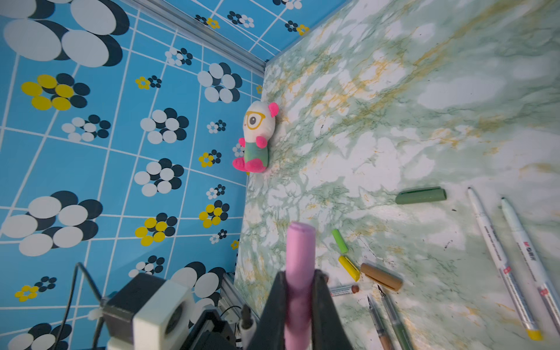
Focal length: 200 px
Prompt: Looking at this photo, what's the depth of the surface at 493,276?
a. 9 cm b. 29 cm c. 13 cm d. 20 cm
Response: d.

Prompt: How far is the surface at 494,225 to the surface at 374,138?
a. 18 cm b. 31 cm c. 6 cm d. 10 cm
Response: a.

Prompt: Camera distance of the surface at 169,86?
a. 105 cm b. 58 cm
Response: b.

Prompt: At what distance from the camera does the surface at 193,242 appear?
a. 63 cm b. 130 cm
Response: a.

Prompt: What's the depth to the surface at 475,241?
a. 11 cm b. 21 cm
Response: b.

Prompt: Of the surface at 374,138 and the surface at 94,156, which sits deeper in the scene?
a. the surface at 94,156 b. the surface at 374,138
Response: a.

